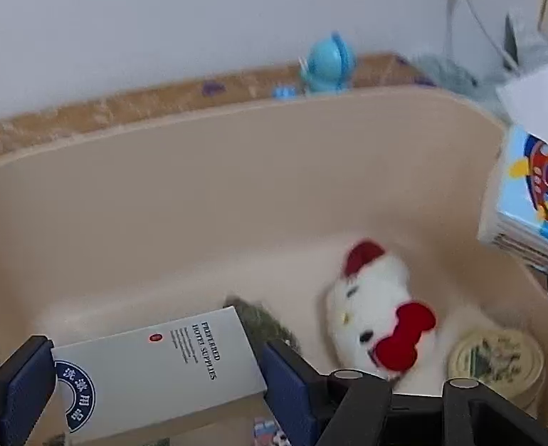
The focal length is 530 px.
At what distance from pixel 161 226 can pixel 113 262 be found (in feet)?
0.115

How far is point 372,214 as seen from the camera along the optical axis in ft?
1.181

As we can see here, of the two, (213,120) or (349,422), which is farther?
(213,120)

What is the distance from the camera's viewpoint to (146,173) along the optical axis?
26.8 cm

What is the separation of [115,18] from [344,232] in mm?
289

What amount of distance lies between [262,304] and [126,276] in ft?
0.276

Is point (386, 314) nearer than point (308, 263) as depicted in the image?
Yes

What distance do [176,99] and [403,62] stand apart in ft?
0.944

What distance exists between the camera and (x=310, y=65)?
49.0 cm

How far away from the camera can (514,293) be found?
30.0 cm

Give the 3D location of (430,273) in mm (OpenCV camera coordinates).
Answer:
(109, 34, 357)

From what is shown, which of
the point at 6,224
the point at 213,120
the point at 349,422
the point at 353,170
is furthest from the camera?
the point at 353,170

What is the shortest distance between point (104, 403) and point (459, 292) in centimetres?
27.0

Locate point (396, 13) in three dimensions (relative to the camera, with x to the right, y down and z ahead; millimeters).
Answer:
(160, -253, 613)

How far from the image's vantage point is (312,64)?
0.488 m

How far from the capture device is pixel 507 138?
0.193m

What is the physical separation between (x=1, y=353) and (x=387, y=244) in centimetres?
25.9

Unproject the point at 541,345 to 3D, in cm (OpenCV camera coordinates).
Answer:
(15.9, 6.9, 27.7)

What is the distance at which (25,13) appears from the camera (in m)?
0.407

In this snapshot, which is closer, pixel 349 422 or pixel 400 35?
pixel 349 422

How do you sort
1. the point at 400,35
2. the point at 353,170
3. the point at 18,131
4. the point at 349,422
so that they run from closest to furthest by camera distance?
the point at 349,422 < the point at 353,170 < the point at 18,131 < the point at 400,35

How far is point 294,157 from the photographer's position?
12.02 inches

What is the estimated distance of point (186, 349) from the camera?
145 mm
